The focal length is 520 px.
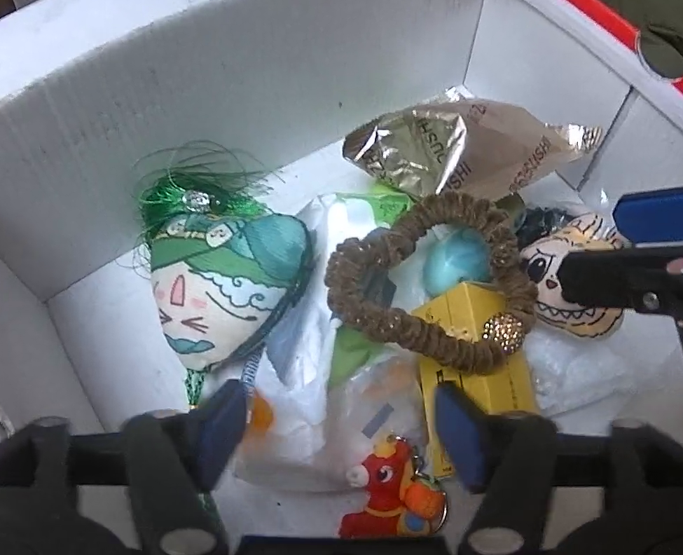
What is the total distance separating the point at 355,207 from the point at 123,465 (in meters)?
0.14

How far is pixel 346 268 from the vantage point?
0.541 ft

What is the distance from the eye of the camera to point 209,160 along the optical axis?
9.23 inches

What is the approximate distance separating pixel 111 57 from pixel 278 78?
8.1 cm

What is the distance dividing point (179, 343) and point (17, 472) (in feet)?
0.41

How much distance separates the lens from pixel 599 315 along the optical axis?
0.577ft

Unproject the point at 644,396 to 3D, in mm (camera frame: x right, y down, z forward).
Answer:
(142, 56, 211)

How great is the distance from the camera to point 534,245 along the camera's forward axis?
198mm

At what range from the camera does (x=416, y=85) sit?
283 mm

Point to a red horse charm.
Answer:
[391, 490]

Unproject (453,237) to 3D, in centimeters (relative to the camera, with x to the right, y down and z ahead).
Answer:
(4.3, -1.6, 20.0)

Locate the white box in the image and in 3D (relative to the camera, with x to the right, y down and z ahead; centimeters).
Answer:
(228, 73), at (-4.8, -8.5, 20.4)

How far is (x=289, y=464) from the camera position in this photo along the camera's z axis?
0.17 m

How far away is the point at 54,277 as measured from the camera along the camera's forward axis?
0.726 ft

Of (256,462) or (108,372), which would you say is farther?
(108,372)

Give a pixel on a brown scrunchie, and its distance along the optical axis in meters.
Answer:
(430, 282), 0.204 meters

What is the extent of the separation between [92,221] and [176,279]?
2.20 inches

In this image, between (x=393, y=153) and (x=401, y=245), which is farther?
(x=393, y=153)

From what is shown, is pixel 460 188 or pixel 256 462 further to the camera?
pixel 460 188

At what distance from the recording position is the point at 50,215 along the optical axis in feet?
0.64

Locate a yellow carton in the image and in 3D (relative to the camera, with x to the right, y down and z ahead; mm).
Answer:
[500, 389], at (57, 40, 178)
